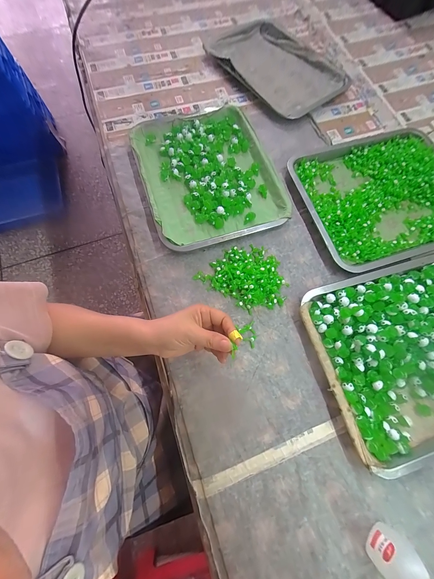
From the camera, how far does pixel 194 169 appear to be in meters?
0.454

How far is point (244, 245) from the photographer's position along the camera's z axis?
1.372ft

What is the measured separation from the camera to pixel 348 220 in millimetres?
408

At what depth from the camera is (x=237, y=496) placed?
0.305 meters

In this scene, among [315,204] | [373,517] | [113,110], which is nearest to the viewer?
[373,517]

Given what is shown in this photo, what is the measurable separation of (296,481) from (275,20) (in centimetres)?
97.1

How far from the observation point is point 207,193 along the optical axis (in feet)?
1.401

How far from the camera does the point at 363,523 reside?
300 mm

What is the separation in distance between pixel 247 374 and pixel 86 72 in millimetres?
778

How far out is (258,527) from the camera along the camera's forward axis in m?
0.296

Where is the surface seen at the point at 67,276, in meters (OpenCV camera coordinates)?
(-0.753, -0.063, 1.181)

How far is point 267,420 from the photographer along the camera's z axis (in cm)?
33.3

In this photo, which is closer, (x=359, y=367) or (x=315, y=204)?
(x=359, y=367)

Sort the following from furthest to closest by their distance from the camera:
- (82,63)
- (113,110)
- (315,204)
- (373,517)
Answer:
(82,63), (113,110), (315,204), (373,517)

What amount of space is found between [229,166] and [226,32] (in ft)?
1.339

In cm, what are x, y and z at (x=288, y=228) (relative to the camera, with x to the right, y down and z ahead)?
(12.9, -11.0, 42.6)

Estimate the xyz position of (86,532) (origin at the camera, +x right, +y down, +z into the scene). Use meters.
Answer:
(-0.109, 0.204, 0.197)

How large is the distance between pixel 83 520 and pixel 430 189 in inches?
26.81

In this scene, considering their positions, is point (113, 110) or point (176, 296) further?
point (113, 110)

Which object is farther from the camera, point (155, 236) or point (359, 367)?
point (155, 236)

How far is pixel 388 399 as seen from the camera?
13.22 inches

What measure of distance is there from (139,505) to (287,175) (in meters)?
0.636

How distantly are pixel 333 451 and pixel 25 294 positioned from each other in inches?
17.88
